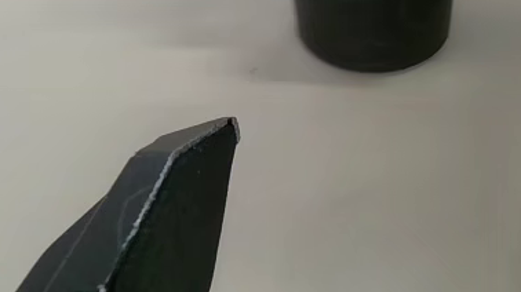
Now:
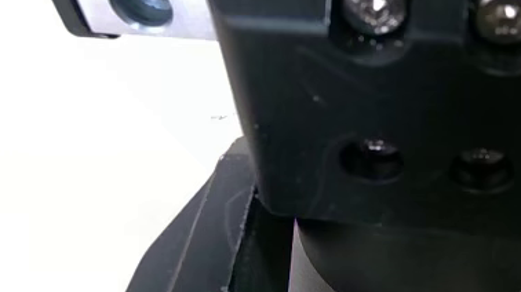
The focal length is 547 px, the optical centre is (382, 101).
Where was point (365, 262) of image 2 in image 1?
[337, 19]
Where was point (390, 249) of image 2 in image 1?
[349, 6]
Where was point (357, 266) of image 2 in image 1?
[333, 24]
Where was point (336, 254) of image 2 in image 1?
[322, 19]
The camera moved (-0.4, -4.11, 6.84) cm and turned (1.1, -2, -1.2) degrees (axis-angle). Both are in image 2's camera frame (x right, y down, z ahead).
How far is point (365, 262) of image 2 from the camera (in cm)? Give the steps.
In image 1: (337, 19)
Lens distortion: small
Without the rotation = (337, 19) rotated by (-1.1, 2, 1.2) degrees = (358, 29)
Parallax in y = 29 - 262 = -233 px
Pixels from centre = 29 - 101 = -72 px
Depth = (focal length * move down - pixels from centre * move ahead) / parallax = (547 * (-4.11) - (-72) * 6.84) / (-233) = (-2248.17 - (-492.48)) / (-233) = -1755.69 / (-233) = 7.5 cm
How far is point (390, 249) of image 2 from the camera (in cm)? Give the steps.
In image 1: (349, 6)
Lens distortion: small
Without the rotation = (349, 6) rotated by (-1.1, 2, 1.2) degrees = (370, 16)
Parallax in y = 16 - 249 = -233 px
Pixels from centre = 16 - 101 = -85 px
Depth = (focal length * move down - pixels from centre * move ahead) / parallax = (547 * (-4.11) - (-85) * 6.84) / (-233) = (-2248.17 - (-581.4)) / (-233) = -1666.77 / (-233) = 7.2 cm
